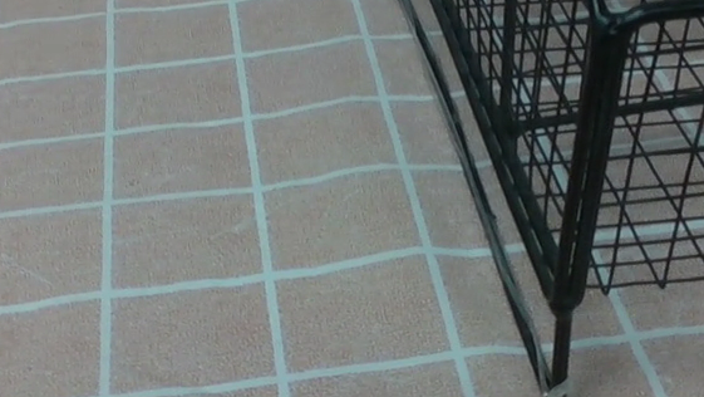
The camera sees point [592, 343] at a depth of 317 mm.
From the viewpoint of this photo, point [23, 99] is 411 mm away.
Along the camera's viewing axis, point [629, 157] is 371 mm out.
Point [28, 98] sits 411 mm from the camera.
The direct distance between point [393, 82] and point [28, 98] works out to 134 mm.
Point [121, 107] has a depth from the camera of 406 mm.
